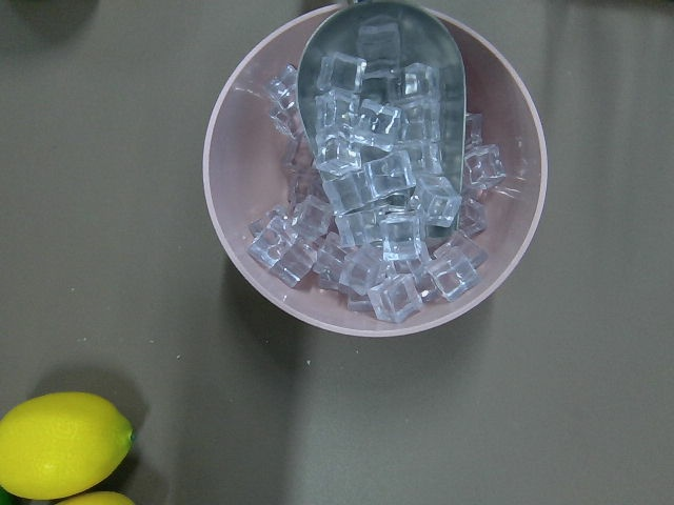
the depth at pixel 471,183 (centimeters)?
32.8
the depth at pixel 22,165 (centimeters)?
38.6
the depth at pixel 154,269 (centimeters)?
37.7
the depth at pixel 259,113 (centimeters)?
32.5
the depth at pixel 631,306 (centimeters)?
37.0
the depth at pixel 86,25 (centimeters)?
39.6
